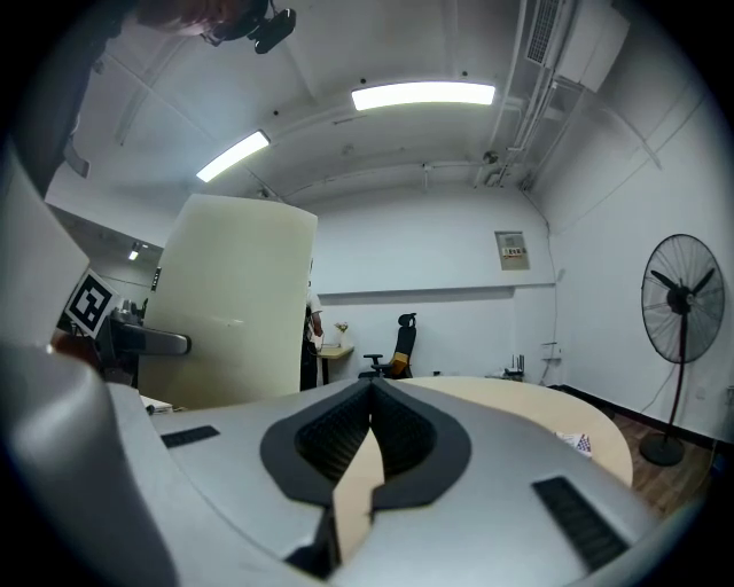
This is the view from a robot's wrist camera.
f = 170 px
Prompt: Please compute the straight-line distance between the point at column 498, row 266 and the point at column 520, row 374.
Options: 2ft | 1ft | 4ft
Response: 4ft

Prompt: Please report the distance between the lens and the point at column 478, row 253.
Options: 6ft | 4ft
Response: 6ft

Prompt: how about the point at column 498, row 266, is it farther than 20ft from the camera
Options: Yes | No
Response: No

Prompt: How far does the point at column 421, row 217 lie from the point of view of this shot?
Options: 12ft | 7ft
Response: 7ft

Prompt: Depth of the point at column 226, row 188 minus depth of the point at column 520, row 374?
Options: 1ft | 2ft
Response: 2ft

